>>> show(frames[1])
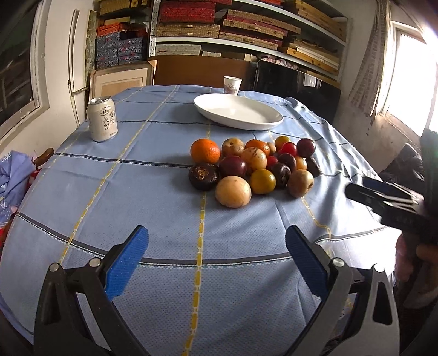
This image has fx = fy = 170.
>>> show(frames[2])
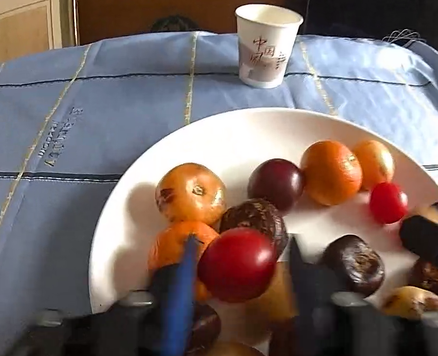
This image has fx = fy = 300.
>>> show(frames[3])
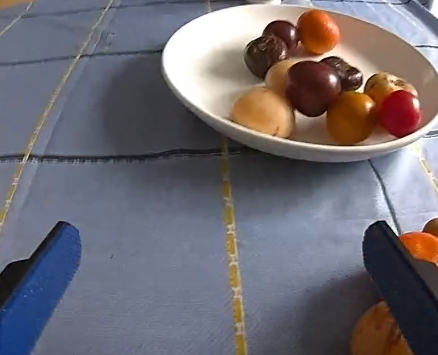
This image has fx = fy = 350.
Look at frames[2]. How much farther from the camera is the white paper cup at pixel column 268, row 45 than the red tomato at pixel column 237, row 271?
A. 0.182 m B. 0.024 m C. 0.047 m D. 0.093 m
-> A. 0.182 m
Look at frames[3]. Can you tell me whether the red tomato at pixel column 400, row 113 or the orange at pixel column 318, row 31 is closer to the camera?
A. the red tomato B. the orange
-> A. the red tomato
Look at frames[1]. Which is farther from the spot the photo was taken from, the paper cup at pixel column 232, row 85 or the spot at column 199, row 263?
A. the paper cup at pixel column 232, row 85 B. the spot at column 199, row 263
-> A. the paper cup at pixel column 232, row 85
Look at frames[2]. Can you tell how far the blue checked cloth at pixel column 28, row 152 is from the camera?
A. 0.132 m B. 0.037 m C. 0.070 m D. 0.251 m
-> D. 0.251 m
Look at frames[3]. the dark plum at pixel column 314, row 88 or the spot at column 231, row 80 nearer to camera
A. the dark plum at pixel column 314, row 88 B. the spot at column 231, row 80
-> A. the dark plum at pixel column 314, row 88
